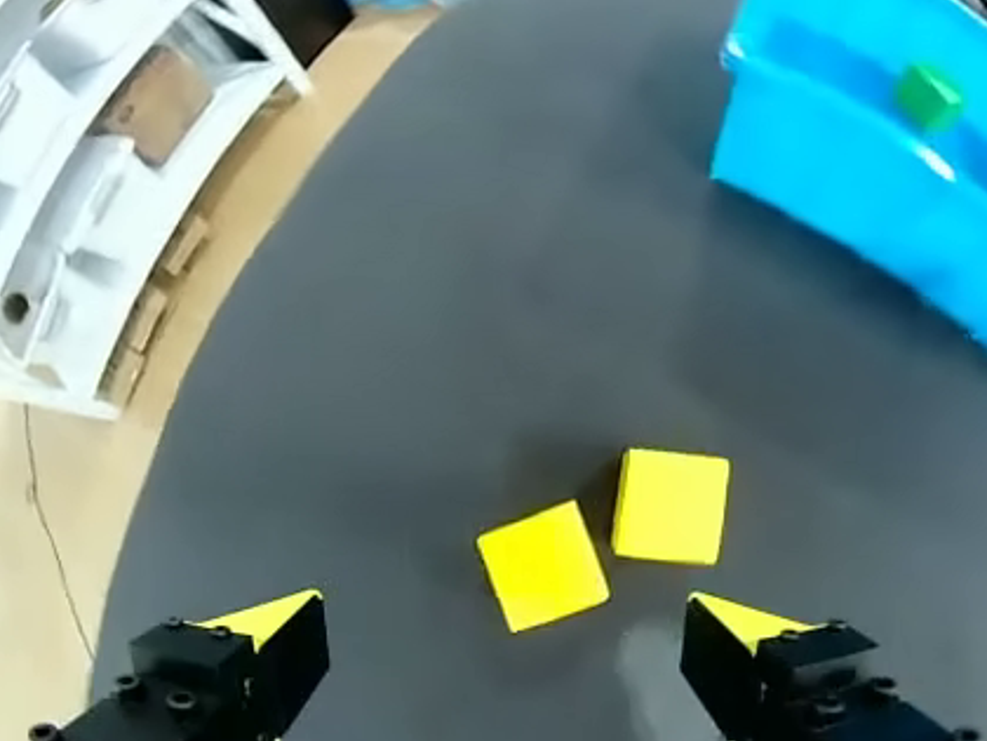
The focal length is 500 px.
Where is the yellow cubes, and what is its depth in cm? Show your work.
Position in the image: (544, 568)
Edges: (493, 588), (596, 548)
Apparent size = sqrt((596 - 493)**2 + (588 - 548)**2) = 110 px
Physical size ~ 3.2 cm
Distance from the camera = focal length * physical size / apparent size = 500 * 3.2 / 110 = 14.5 cm
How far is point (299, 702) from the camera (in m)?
0.08
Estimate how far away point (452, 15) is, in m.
0.22
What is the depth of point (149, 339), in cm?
110.1
